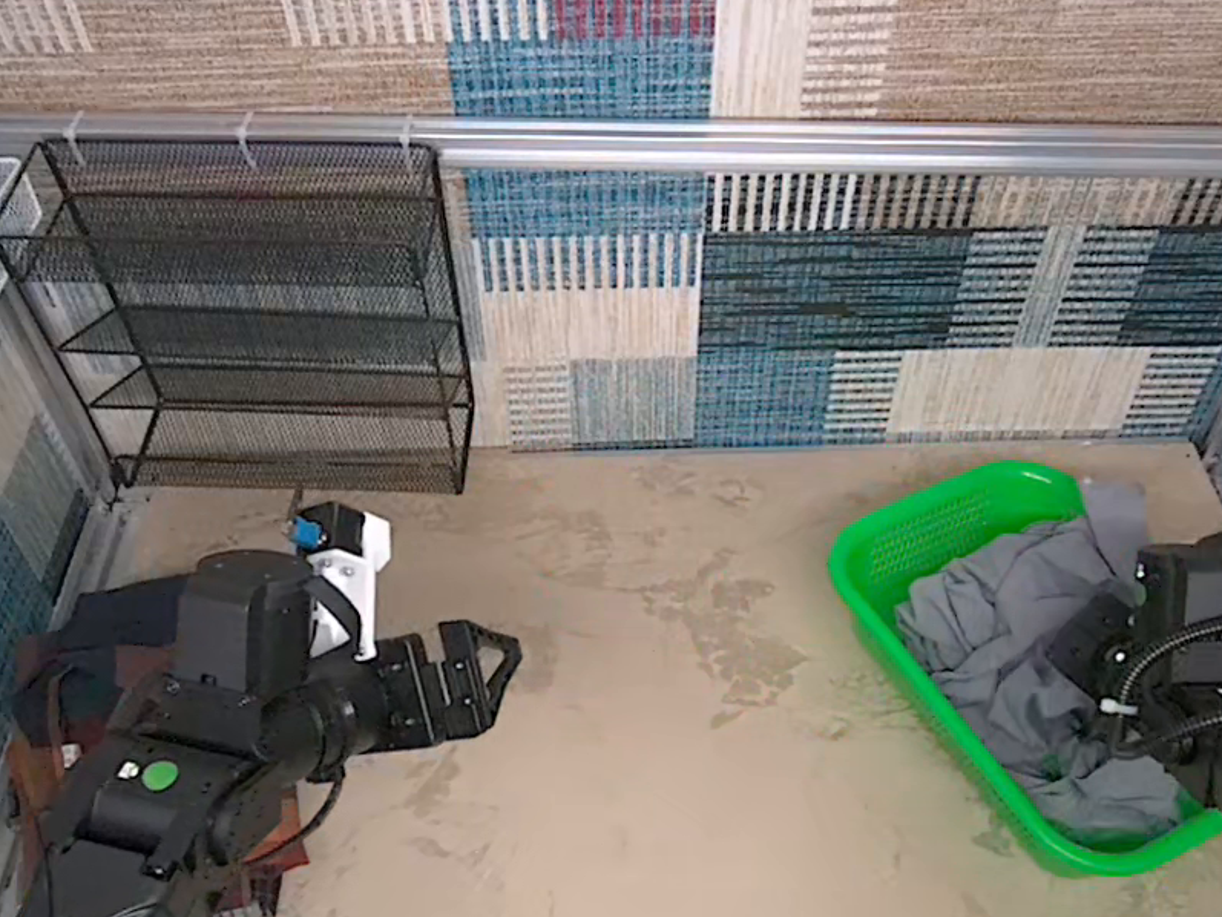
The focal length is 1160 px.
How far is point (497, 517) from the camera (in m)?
1.188
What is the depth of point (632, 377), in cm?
120.3
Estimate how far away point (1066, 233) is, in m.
1.087
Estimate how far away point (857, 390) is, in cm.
122.7
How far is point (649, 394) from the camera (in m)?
1.224
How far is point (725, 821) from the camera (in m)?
0.959
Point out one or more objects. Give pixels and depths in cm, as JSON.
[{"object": "black wire shelf rack", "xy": [328, 350], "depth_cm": 116.8}]
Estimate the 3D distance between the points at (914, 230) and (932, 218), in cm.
2.0
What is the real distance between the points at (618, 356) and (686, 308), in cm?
8.9
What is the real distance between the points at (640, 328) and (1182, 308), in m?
0.539
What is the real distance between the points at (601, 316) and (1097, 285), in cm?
48.2
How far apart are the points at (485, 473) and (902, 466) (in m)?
0.440
